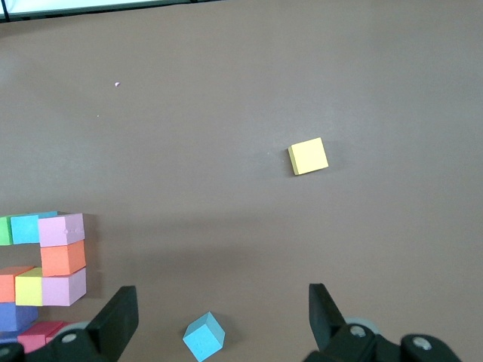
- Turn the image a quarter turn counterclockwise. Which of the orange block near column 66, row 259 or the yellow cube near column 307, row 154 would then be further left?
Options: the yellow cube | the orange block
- the yellow cube
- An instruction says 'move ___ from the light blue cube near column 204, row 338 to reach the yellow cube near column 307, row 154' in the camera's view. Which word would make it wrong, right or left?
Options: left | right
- left
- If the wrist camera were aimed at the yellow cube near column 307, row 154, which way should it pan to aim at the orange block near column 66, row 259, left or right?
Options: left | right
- left
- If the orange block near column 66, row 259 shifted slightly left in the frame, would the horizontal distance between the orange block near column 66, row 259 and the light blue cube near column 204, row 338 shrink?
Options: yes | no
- no
